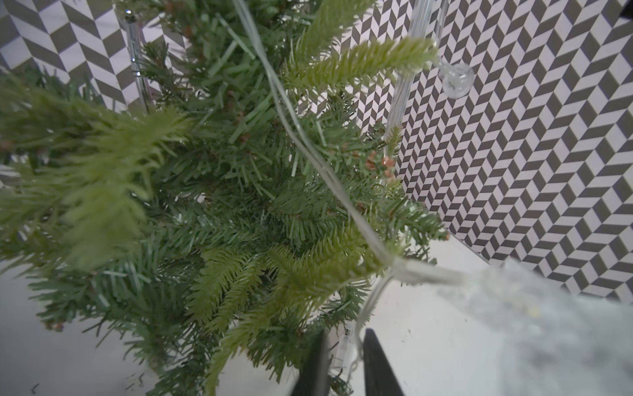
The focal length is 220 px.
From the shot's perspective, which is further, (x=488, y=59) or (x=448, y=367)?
(x=488, y=59)

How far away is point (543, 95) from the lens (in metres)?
0.39

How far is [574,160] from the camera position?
14.69 inches

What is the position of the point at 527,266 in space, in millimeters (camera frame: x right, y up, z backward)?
(424, -126, -456)

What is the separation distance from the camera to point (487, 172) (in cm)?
48.5

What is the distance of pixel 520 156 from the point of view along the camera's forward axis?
43.2cm

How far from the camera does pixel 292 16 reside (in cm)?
8.9

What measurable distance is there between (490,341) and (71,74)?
734mm

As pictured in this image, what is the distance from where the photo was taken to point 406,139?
0.65 m

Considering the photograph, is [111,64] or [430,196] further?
[430,196]

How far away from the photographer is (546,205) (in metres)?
0.41

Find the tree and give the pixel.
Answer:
(205,205)

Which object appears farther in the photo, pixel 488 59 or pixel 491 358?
pixel 488 59

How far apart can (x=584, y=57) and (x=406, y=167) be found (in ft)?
1.23

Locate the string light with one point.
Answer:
[338,189]

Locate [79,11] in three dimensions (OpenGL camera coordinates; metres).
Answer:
(-0.321, 0.235, -0.292)

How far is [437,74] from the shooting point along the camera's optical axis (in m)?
0.53

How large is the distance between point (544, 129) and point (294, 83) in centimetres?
51.4

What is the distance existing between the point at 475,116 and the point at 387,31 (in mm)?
271
